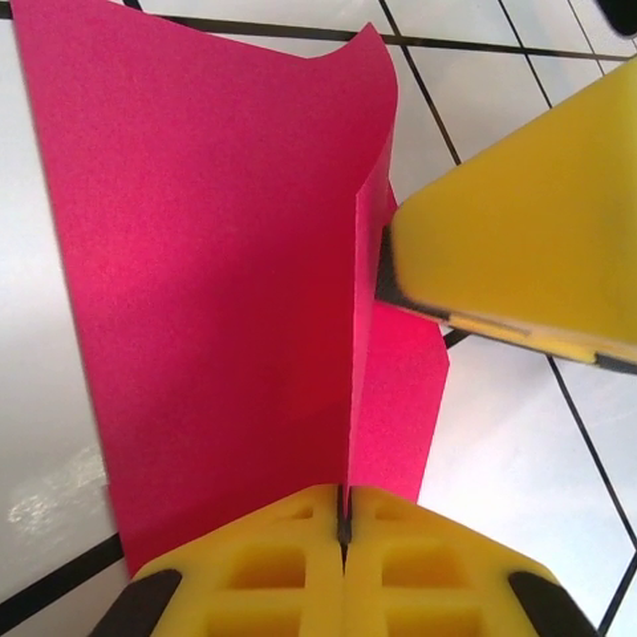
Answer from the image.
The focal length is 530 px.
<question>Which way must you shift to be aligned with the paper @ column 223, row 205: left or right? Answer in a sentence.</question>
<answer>I'm going with left.</answer>
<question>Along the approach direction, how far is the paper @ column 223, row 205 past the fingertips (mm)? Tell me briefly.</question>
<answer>Around 48 millimeters to go.</answer>
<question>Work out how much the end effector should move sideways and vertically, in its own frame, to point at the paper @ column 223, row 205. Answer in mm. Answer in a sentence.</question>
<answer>Move 27 millimeters to the left and 43 millimeters up.</answer>
